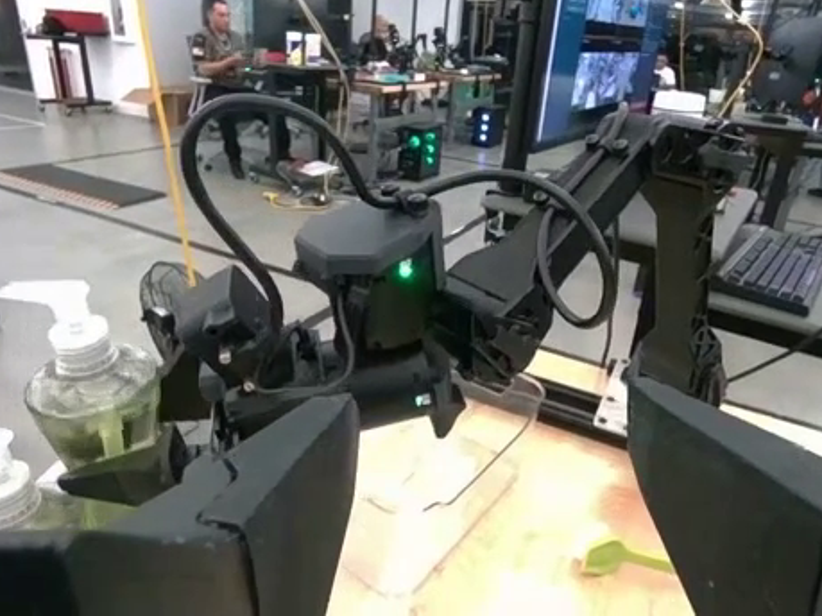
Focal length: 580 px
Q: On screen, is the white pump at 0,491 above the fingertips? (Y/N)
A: N
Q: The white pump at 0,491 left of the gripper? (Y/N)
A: Y
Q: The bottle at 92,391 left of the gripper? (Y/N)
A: Y
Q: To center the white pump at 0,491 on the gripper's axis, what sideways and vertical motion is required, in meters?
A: left: 0.211 m, down: 0.119 m
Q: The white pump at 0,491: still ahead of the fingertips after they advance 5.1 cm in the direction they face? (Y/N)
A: Y
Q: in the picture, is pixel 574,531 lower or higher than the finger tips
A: lower
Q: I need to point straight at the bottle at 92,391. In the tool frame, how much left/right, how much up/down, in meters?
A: left: 0.205 m, down: 0.106 m
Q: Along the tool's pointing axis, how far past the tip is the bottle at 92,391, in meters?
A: 0.193 m
